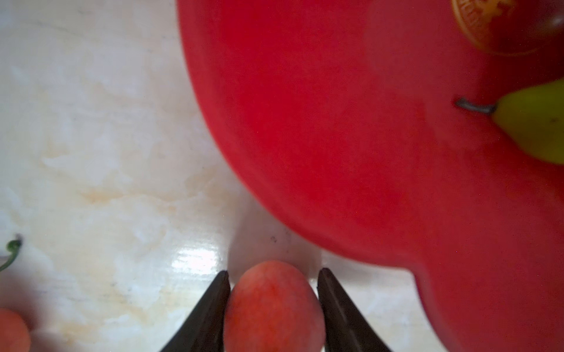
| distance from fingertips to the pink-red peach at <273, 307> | 2.2 centimetres |
